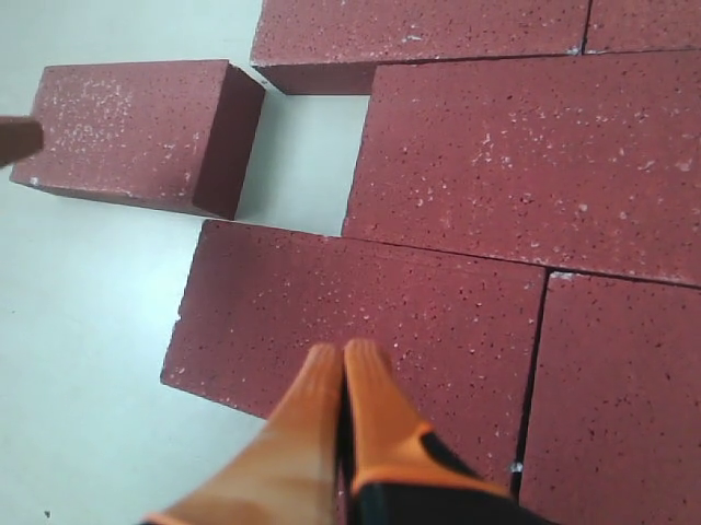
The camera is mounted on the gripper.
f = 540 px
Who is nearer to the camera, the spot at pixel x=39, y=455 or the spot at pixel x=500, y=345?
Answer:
spot at pixel x=500, y=345
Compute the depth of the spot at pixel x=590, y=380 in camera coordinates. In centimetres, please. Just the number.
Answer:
26.3
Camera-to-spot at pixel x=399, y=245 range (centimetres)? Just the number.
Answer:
32.7
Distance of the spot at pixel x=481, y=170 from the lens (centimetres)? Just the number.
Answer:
31.2
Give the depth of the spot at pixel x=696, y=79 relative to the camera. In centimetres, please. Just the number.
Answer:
27.1
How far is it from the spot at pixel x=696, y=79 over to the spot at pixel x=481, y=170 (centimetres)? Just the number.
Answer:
11.2
